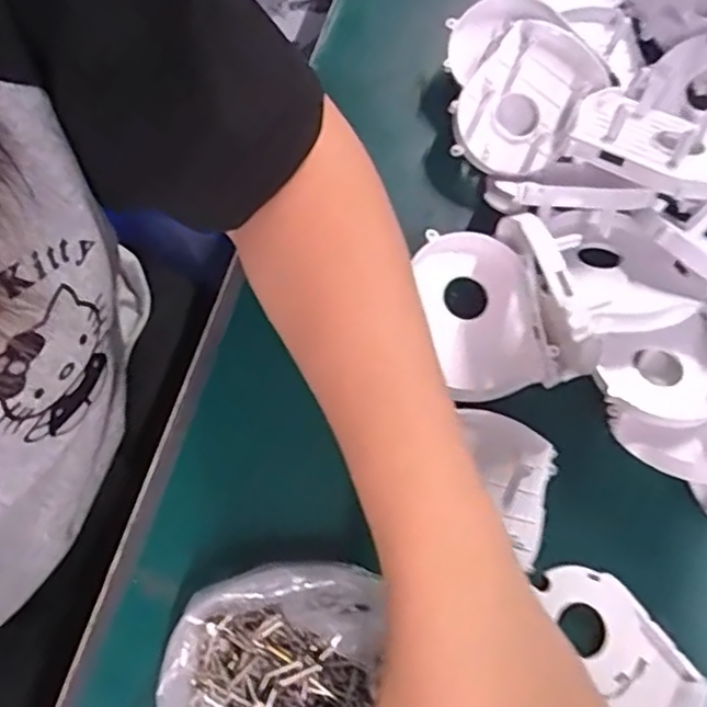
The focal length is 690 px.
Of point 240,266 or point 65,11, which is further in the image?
point 240,266

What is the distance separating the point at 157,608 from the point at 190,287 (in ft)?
0.994

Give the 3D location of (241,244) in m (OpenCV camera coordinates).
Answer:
(-0.054, -0.052, 0.321)

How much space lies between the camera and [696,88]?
0.384 meters

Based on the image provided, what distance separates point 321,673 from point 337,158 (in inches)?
9.13

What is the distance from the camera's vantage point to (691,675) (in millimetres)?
332

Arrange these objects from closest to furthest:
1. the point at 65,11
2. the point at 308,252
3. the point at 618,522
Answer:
1. the point at 65,11
2. the point at 308,252
3. the point at 618,522

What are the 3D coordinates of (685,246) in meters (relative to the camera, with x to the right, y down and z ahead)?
(0.155, -0.051, 0.332)

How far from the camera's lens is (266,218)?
0.306 meters

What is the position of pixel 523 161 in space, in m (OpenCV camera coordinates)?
(0.091, -0.105, 0.374)

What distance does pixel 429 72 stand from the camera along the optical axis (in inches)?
15.92

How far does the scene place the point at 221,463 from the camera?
34.3 cm

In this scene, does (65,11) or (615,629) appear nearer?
(65,11)

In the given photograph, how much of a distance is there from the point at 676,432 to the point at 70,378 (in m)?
0.271

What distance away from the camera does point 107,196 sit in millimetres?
268

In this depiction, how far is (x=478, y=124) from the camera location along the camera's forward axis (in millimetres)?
366

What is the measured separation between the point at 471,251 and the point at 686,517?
17.3cm

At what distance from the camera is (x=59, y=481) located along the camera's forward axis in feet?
1.130

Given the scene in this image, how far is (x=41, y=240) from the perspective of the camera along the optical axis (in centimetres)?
23.7

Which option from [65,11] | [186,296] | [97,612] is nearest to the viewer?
[65,11]

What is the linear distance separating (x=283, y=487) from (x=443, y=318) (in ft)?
0.381

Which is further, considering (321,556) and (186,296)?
(186,296)

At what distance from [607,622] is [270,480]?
0.556ft
